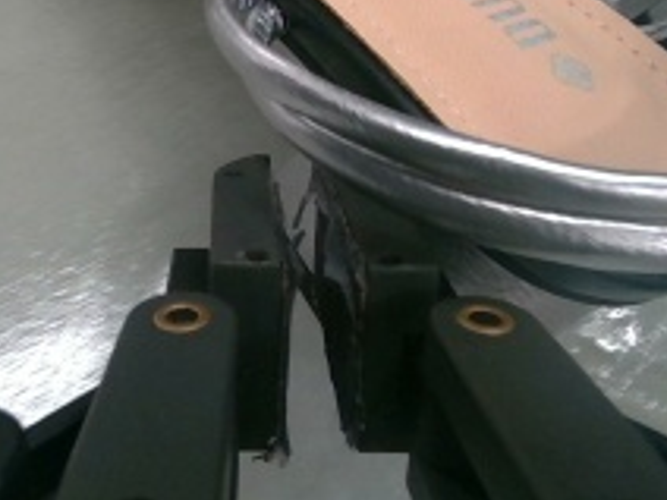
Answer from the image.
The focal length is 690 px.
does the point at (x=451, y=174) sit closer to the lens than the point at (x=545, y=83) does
Yes.
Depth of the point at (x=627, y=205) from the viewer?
The point at (x=627, y=205) sits about 8.9 cm away.
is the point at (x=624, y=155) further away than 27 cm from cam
No.
